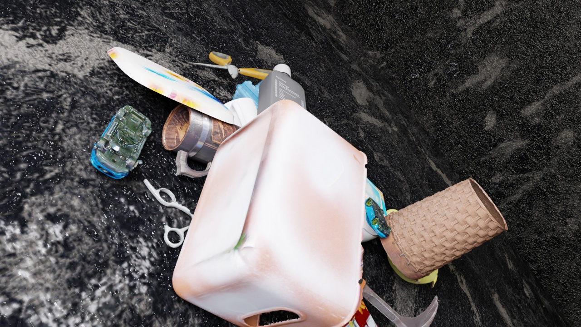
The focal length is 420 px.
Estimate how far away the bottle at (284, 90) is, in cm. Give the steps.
Endpoints: (286, 65), (257, 113)
True span ≈ 10.5 cm
Span in pixels = √((286 − 257)² + (113 − 65)²) = 56 px
Depth = focal length × true span / span in pixels = 420 × 10.5 / 56 = 78.8 cm
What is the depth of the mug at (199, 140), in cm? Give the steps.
Endpoints: (171, 111), (231, 134)
True span ≈ 9.9 cm
Span in pixels = √((231 − 171)² + (134 − 111)²) = 64 px
Depth = focal length × true span / span in pixels = 420 × 9.9 / 64 = 65.0 cm
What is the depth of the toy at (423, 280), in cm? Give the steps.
Endpoints: (386, 210), (435, 282)
True span ≈ 21.5 cm
Span in pixels = √((435 − 386)² + (282 − 210)²) = 87 px
Depth = focal length × true span / span in pixels = 420 × 21.5 / 87 = 103.8 cm
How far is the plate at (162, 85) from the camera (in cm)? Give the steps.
Endpoints: (107, 54), (233, 115)
True span ≈ 21.9 cm
Span in pixels = √((233 − 107)² + (115 − 54)²) = 140 px
Depth = focal length × true span / span in pixels = 420 × 21.9 / 140 = 65.7 cm
